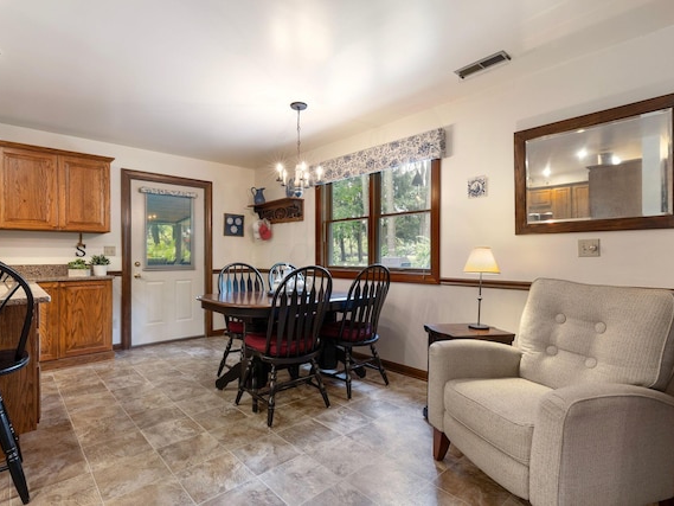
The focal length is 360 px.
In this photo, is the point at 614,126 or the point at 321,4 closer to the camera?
the point at 321,4

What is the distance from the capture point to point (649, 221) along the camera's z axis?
6.93ft

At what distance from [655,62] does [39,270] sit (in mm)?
5217

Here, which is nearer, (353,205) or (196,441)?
(196,441)

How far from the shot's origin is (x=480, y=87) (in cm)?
276

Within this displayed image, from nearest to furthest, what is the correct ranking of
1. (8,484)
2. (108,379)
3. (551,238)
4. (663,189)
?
(8,484)
(663,189)
(551,238)
(108,379)

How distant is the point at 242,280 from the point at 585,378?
2785 millimetres

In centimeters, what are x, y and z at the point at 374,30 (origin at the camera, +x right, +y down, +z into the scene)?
(21, -126, 203)

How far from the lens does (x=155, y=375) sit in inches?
125

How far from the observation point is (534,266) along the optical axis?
256 centimetres

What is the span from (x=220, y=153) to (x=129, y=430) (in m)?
3.27

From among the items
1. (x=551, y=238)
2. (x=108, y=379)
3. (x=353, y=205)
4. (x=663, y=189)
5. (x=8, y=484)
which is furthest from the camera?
(x=353, y=205)

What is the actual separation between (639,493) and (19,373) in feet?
9.63

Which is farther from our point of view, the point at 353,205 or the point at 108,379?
the point at 353,205

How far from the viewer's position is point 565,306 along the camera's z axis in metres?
1.90

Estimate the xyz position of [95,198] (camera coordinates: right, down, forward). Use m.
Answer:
(-2.53, -0.57, 3.63)

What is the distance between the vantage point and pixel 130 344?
4106 millimetres

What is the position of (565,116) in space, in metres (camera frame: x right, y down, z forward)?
(1.52, -0.91, 2.44)

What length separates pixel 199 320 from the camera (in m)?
4.70

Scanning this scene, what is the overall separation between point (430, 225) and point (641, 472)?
7.05ft

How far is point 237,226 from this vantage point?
16.6ft

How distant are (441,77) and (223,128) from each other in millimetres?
2110

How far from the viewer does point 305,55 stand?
2.26m
